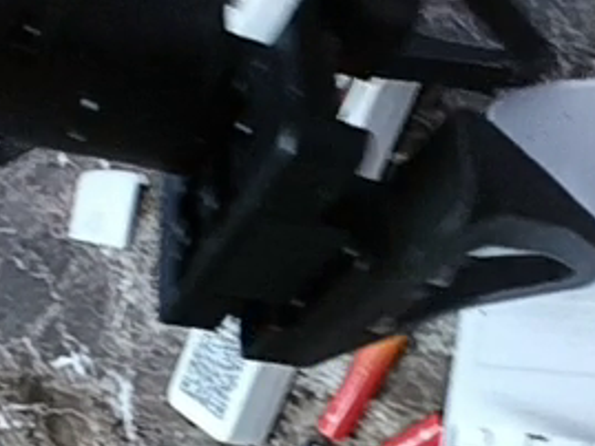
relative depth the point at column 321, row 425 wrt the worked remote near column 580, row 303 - 5.0cm
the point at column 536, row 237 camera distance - 13.5cm
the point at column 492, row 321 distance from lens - 19.6cm
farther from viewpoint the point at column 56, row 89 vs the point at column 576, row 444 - the point at column 576, row 444
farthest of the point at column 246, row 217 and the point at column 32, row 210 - the point at column 32, row 210
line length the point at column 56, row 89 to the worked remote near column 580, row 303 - 13.3cm
